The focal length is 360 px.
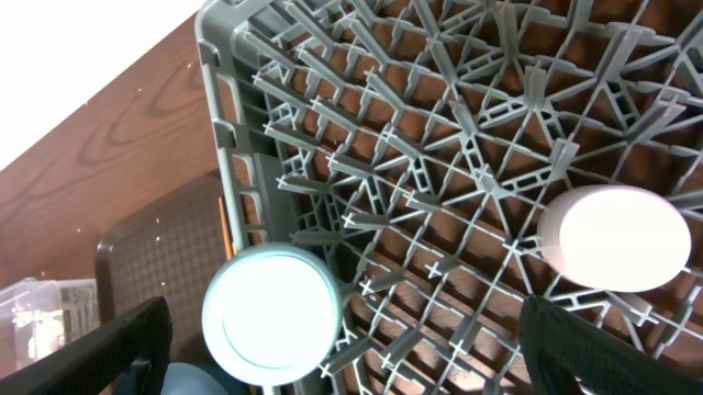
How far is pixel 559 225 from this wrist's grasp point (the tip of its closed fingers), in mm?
171

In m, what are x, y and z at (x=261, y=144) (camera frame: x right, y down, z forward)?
(-0.096, -0.057, 0.397)

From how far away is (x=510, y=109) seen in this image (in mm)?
306

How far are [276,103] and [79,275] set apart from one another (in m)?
0.473

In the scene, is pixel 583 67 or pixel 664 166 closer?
pixel 664 166

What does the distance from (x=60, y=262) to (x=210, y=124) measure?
41.3cm

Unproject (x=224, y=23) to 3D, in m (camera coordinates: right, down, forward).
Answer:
(-0.136, -0.190, 0.390)

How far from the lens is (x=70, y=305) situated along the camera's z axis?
0.503 metres

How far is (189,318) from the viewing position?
469mm

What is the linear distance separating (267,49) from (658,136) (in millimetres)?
355

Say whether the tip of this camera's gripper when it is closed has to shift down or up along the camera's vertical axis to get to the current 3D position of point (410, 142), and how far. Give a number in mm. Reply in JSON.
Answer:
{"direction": "up", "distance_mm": 83}

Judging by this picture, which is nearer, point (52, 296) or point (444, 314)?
point (444, 314)

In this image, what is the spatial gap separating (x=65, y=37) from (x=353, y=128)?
0.460 m

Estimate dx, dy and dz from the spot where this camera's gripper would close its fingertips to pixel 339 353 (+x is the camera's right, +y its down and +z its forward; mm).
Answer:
(-7, 101, 210)

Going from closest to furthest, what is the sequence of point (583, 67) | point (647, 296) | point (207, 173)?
point (647, 296), point (583, 67), point (207, 173)

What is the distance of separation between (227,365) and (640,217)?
27.5 centimetres

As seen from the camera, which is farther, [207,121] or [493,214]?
[207,121]

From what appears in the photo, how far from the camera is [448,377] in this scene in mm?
320

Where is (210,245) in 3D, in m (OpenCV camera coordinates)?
(-0.179, 0.065, 0.463)

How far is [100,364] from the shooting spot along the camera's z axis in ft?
0.225

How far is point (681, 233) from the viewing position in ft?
0.594

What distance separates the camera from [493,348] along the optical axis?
0.309 meters

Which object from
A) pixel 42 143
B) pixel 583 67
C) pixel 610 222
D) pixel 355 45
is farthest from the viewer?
pixel 42 143

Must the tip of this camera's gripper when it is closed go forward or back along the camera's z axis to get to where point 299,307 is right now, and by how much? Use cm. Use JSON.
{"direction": "forward", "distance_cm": 17.5}

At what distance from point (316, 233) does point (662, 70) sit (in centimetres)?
30.4

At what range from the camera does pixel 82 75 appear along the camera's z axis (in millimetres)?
582

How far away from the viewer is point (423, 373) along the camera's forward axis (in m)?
0.331
